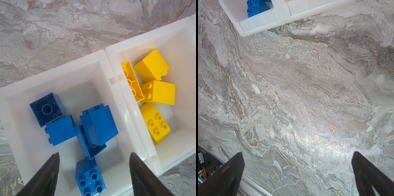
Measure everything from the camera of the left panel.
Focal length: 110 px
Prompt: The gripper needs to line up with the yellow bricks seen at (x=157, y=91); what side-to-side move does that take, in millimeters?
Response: 102 mm right.

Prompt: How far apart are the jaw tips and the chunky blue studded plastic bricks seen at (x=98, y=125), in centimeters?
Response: Approximately 5 cm.

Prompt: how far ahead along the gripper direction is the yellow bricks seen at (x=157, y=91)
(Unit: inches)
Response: Approximately 4 in.

